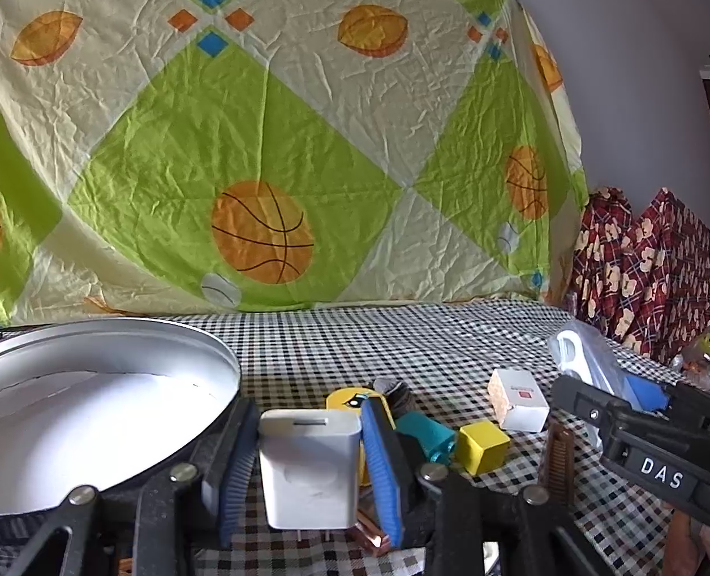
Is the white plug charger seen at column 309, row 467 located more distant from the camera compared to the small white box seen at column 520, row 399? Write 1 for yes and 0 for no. 0
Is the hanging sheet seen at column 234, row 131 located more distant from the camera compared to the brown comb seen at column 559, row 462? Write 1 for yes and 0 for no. 1
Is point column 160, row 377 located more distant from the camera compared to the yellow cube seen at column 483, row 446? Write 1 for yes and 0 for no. 1
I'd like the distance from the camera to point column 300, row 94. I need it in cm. 46.4
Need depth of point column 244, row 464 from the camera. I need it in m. 0.084
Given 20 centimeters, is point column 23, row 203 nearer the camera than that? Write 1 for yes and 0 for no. 0
